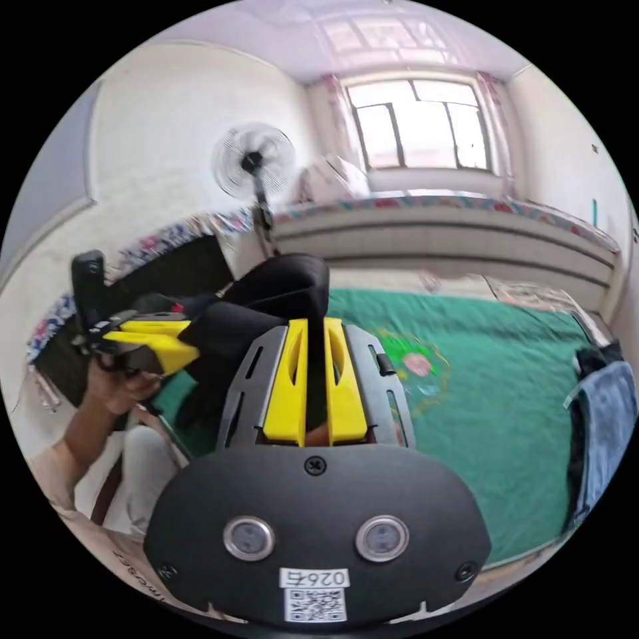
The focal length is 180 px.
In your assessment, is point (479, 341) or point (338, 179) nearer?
point (479, 341)

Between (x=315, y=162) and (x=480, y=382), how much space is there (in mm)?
3034

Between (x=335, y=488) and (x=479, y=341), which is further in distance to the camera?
(x=479, y=341)

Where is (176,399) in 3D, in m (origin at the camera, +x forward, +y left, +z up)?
(0.550, 0.547, -0.288)

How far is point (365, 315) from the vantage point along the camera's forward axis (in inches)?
27.28

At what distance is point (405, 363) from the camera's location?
485mm

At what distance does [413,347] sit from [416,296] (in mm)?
282

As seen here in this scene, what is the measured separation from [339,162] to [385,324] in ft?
8.484

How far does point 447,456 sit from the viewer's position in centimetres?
26.3

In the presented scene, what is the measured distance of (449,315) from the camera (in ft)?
1.878

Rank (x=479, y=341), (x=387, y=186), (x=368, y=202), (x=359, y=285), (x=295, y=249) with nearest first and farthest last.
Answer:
(x=479, y=341), (x=359, y=285), (x=368, y=202), (x=295, y=249), (x=387, y=186)

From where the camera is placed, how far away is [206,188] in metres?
1.129

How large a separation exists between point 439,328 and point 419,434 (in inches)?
14.59

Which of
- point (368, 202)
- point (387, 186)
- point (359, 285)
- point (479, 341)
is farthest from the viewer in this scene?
point (387, 186)

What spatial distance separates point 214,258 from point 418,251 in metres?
1.667

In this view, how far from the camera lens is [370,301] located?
74.9 centimetres

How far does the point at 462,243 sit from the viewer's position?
1112 mm

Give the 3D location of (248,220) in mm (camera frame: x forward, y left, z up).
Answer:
(1553, 680, 1006)

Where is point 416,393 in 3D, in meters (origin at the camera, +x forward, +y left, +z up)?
(0.404, -0.245, -0.174)

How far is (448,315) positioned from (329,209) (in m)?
1.319

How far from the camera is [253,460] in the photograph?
4.5 cm

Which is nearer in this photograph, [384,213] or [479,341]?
[479,341]

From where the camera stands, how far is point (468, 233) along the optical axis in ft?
3.420
